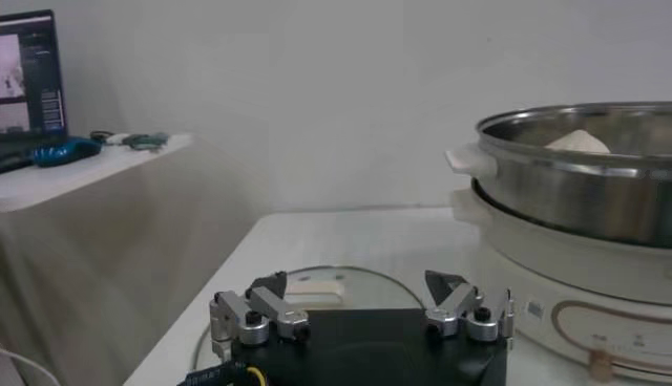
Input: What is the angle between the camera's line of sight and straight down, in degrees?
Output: 70
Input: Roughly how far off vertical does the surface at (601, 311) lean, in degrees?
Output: 5
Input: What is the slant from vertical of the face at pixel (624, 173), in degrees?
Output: 8
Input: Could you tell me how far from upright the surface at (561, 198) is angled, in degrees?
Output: 2
